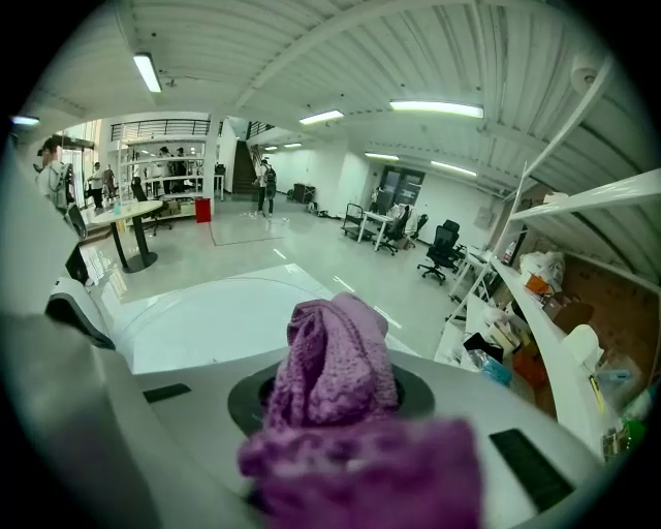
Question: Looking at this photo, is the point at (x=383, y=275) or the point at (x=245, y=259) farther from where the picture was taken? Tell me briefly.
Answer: The farther one is the point at (x=383, y=275).

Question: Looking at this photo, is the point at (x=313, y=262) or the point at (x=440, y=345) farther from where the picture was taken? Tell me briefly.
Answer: The farther one is the point at (x=313, y=262).

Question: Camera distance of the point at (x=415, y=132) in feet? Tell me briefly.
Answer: Its depth is about 8.7ft.

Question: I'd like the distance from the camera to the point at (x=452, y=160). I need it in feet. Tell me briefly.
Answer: Roughly 9.8ft from the viewpoint.

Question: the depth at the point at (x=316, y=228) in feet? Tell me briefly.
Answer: Estimated at 13.0ft.

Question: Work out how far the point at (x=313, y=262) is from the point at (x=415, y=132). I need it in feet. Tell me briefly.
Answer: Around 12.1ft, point to point.

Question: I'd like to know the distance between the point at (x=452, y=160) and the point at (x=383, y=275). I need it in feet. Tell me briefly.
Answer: Straight line: 12.0ft.

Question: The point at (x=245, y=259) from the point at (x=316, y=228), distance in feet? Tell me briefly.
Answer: It's about 7.4ft.

